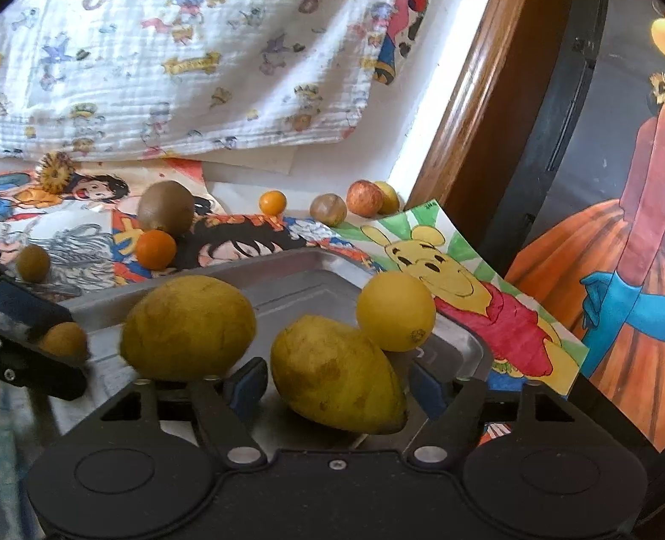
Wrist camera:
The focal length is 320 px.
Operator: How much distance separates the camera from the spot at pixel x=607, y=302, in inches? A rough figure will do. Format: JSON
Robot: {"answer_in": 18}
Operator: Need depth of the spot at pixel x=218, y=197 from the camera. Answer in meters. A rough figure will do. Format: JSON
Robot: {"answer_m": 0.39}
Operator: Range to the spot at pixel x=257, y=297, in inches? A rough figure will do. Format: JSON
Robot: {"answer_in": 9}
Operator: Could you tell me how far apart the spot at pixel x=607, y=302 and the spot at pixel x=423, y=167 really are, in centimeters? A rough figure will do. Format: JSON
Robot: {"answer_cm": 46}
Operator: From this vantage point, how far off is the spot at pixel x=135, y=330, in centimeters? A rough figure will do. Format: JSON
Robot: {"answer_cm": 12}
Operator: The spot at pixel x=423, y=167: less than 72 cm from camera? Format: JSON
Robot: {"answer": true}
